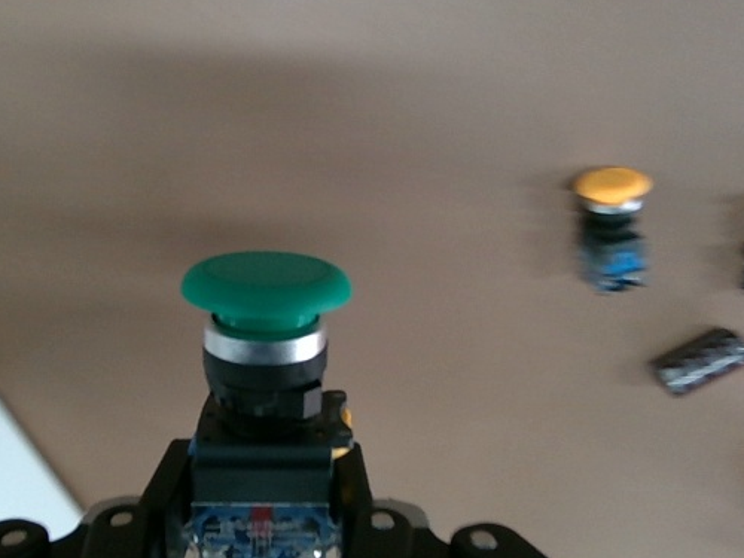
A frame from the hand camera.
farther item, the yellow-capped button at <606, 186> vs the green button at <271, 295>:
yellow-capped button
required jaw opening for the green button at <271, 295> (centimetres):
4.0
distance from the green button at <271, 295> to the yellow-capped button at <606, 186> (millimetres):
305
